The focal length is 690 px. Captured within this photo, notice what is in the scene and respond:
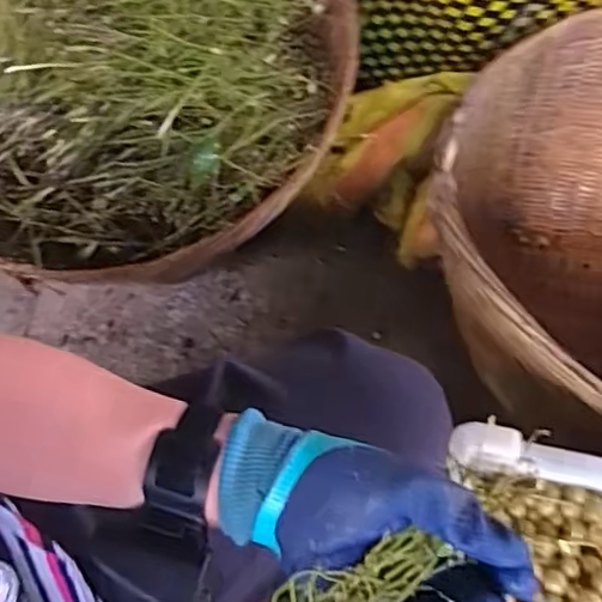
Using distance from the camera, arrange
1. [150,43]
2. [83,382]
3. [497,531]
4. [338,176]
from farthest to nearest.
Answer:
[338,176] > [150,43] > [83,382] > [497,531]

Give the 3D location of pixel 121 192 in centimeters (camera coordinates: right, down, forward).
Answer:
(-20.7, -12.6, 77.6)

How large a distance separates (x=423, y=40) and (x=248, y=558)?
70.9 cm

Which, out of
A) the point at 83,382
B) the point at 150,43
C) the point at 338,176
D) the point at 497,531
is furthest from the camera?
the point at 338,176

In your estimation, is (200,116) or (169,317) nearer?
(200,116)

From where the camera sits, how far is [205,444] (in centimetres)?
38.1

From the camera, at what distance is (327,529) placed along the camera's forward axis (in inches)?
14.38

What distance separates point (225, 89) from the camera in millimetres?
742

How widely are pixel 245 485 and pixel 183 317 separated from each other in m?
0.679

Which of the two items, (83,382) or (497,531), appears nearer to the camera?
(497,531)

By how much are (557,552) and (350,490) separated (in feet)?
1.003

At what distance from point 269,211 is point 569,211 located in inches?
22.34

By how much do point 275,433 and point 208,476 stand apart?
4.3 cm

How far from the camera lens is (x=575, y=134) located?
1041 mm

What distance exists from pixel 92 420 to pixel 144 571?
8.2cm

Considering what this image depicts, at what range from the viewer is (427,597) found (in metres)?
0.375

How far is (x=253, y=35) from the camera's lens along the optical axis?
774 millimetres

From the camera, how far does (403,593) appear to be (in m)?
0.369

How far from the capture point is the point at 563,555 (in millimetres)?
589

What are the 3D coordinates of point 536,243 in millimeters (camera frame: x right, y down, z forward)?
(361, -92, 1094)

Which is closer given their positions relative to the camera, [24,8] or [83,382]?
[83,382]

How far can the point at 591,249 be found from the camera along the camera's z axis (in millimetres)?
1089

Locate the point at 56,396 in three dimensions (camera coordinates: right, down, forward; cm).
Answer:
(-13.8, 5.3, 39.1)
